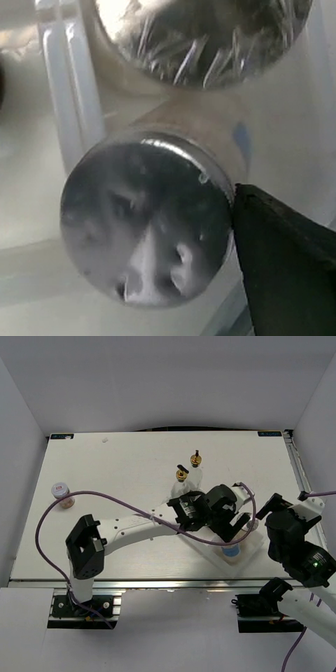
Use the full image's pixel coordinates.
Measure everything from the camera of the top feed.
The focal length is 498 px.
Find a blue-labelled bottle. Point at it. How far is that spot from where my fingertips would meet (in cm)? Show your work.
Where the fingertips would meet: pixel (92, 194), depth ≈ 14.9 cm
Blue-labelled bottle: pixel (147, 222), depth ≈ 14.3 cm
Forward = object depth − fingertip depth = 14.3 − 14.9 = -0.6 cm
Right of the fingertips ≈ 1.6 cm
Down from the fingertips ≈ 0.8 cm
Total distance = √(forward² + right² + down²) = √((-0.6)² + 1.6² + 0.8²) = 1.9 cm
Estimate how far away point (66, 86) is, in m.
0.225
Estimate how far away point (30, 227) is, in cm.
30.3
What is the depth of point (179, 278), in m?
0.143
